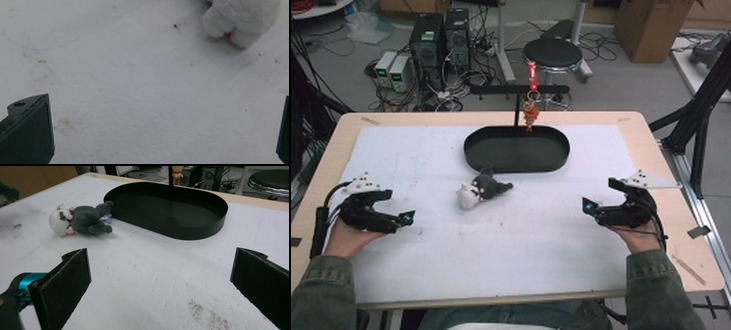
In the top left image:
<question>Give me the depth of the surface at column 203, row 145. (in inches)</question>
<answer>6.4 inches</answer>
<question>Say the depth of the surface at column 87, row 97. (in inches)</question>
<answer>6.8 inches</answer>
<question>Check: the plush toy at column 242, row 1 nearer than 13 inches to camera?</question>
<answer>yes</answer>
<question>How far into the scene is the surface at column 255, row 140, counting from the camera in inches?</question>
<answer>6.6 inches</answer>
